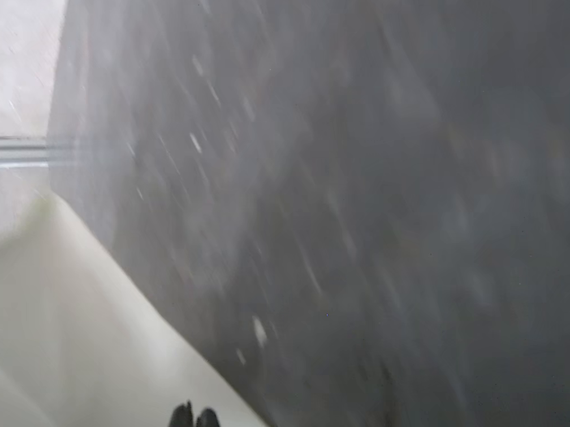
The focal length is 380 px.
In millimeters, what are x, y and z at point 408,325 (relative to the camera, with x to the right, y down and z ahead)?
(23, 21, 84)

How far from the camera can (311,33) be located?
0.096 meters

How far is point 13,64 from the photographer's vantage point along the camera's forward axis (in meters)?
0.397

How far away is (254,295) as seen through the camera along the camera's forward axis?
12.4 centimetres

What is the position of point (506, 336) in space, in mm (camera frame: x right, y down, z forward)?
(34, 18, 71)

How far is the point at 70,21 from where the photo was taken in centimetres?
30.5

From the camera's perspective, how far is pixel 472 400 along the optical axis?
0.250 ft

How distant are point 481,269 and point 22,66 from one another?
0.520 metres

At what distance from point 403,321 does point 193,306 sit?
9.9 cm

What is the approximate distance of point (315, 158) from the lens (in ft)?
0.322

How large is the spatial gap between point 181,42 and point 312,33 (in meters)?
0.075

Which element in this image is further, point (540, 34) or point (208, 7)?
point (208, 7)

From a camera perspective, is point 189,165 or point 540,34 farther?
point 189,165

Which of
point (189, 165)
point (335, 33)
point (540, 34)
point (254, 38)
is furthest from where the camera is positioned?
point (189, 165)

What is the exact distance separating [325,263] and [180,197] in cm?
8.4

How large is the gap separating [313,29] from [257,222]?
0.174ft

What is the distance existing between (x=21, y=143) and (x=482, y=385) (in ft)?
2.253

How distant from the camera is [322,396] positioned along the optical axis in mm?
104

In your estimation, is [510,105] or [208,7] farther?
[208,7]

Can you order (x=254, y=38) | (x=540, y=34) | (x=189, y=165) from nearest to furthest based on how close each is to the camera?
(x=540, y=34), (x=254, y=38), (x=189, y=165)

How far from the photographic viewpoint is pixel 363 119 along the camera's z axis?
0.087 m

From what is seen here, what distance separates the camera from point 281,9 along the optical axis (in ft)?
0.336

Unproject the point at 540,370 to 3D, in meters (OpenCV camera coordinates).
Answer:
(0.037, 0.022, 0.068)
